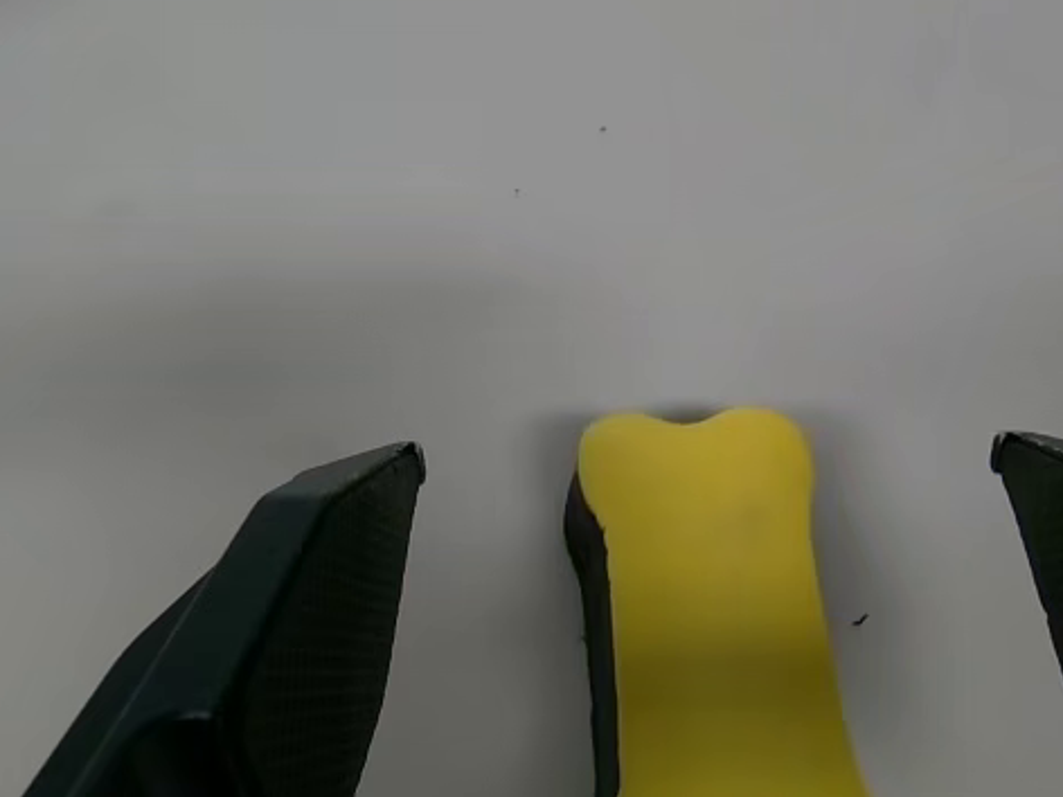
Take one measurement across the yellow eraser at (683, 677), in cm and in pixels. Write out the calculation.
Physical span: about 3.5 cm
Endpoints: (591, 684), (836, 668)
Span in pixels = sqrt((836 - 591)^2 + (684 - 668)^2) = 246 px
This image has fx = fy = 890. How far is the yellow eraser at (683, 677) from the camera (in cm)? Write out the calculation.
Distance = focal length * physical span / span in pixels = 890 * 3.5 / 246 = 12.7 cm
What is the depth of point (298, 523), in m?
0.074
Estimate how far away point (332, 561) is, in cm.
7.6
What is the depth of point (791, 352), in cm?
16.3
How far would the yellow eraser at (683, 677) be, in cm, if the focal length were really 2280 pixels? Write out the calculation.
Distance = focal length * physical span / span in pixels = 2280 * 3.5 / 246 = 32.4 cm
